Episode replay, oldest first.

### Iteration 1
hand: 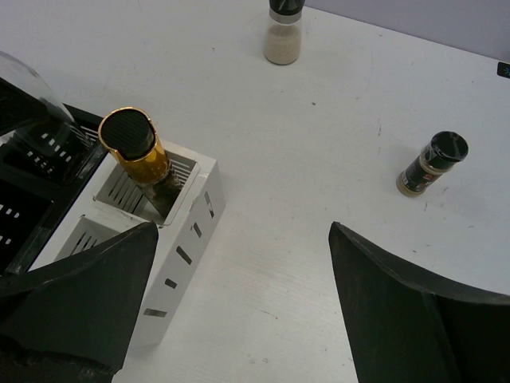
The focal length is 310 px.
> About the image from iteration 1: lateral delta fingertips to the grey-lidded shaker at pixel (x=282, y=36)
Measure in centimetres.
4.8 cm to the right

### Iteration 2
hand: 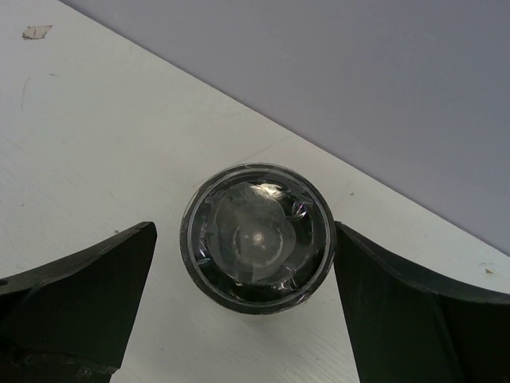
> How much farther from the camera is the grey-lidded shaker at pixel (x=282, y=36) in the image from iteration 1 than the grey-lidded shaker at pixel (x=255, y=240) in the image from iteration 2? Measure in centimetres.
36.7 cm

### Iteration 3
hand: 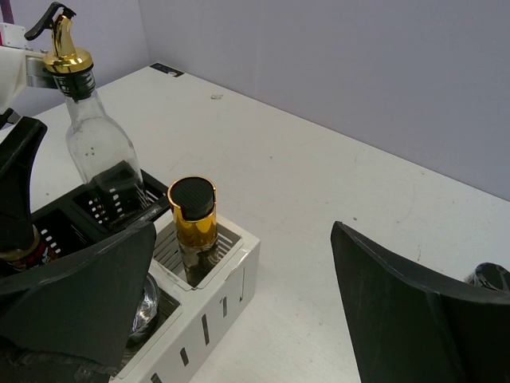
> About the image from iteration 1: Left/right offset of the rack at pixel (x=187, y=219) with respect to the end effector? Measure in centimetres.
5.9 cm to the left
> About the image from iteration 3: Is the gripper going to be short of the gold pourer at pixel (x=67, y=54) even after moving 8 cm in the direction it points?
Yep
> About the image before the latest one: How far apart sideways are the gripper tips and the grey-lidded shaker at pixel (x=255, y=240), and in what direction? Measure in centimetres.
0.6 cm to the right
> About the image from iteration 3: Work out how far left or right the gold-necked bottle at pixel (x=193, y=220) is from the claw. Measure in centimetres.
5.0 cm to the left
